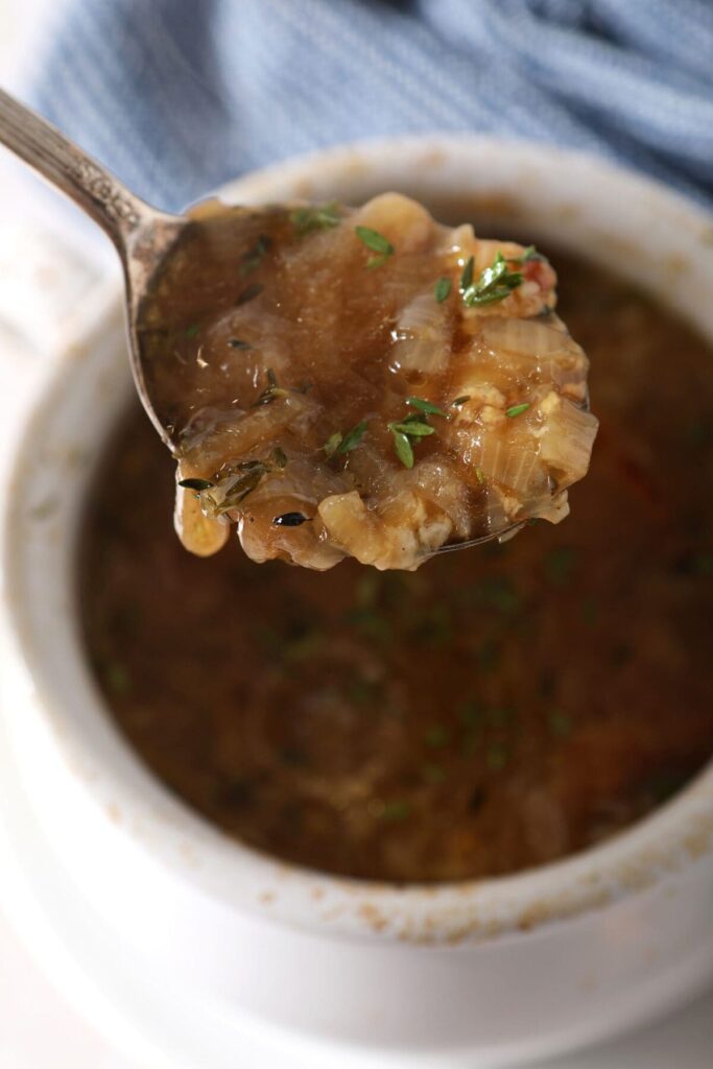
the green herb garnish near column 245, row 480 long side	1.2 centimeters
the green herb garnish near column 245, row 480 camera distance	24.9 centimeters
gripper opening for the green herb garnish near column 245, row 480	0.4 centimeters
